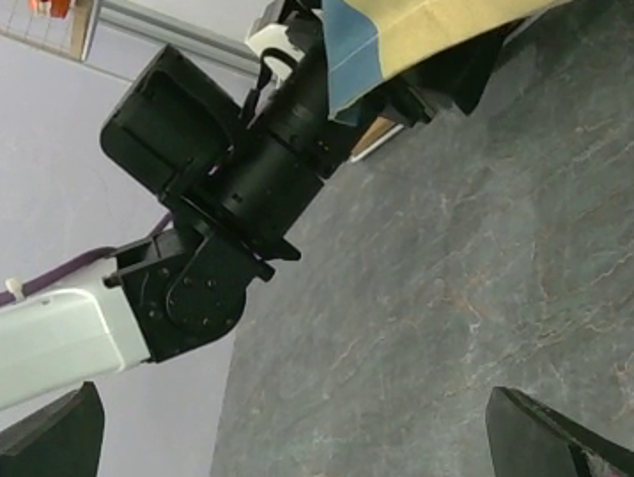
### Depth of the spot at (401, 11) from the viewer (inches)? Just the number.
11.7

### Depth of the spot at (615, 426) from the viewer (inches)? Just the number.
10.9

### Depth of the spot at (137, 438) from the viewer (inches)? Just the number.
33.0

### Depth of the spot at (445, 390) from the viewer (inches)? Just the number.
15.6

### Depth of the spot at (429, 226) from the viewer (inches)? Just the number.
18.4

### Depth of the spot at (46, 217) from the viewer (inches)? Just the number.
33.5

